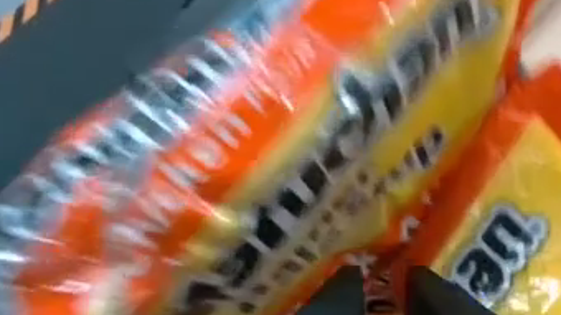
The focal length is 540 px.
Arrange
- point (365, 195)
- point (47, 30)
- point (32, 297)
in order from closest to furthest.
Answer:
point (32, 297) < point (365, 195) < point (47, 30)

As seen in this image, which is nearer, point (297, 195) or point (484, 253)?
point (297, 195)

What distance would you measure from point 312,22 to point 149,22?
0.128 metres

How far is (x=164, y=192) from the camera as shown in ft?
0.233

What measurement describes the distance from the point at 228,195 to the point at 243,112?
0.037ft

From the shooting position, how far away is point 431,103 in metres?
0.089

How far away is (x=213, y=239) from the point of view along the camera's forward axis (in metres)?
0.074

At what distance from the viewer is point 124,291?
71mm

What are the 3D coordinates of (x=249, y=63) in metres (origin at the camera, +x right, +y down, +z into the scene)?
(-0.004, -0.013, 0.075)

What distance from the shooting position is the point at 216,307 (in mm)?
83

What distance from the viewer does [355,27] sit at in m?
0.076

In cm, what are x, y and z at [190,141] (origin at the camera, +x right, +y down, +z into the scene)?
(-1.2, -0.2, 7.2)

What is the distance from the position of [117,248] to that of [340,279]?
4.0 centimetres

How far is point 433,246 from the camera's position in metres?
0.109

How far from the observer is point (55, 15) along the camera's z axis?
19.3 centimetres

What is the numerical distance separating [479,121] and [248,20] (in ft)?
0.180

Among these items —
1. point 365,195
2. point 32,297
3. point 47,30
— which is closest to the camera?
point 32,297

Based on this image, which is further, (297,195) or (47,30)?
(47,30)

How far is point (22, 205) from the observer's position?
0.076 m

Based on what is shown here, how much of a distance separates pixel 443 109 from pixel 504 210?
1.22 inches

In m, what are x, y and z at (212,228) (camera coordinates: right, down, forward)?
(-0.009, 0.010, 0.073)

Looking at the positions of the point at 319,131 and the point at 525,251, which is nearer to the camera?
the point at 319,131
